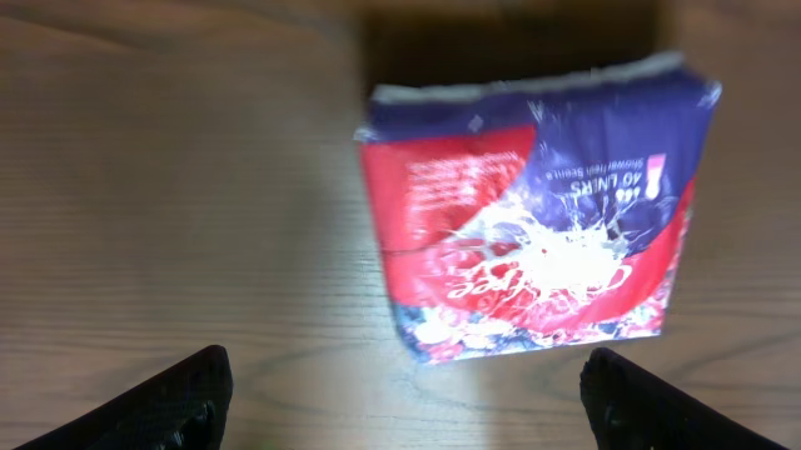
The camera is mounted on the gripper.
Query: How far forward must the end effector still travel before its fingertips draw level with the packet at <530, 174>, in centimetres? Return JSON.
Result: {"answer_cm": 7.1}
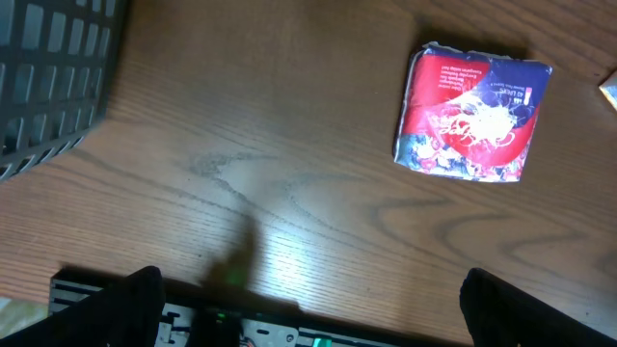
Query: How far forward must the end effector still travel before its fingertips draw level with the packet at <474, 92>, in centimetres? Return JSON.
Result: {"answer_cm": 23.3}
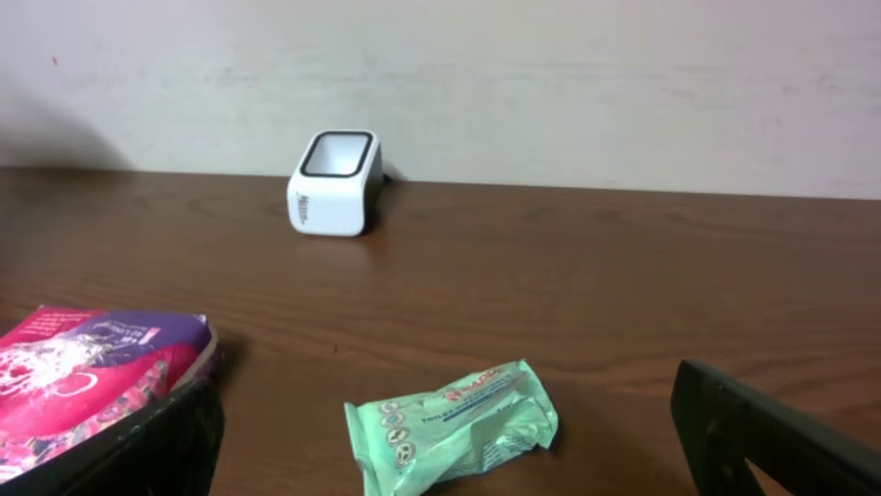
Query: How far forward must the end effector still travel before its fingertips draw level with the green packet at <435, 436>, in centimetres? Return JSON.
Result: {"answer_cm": 10.7}
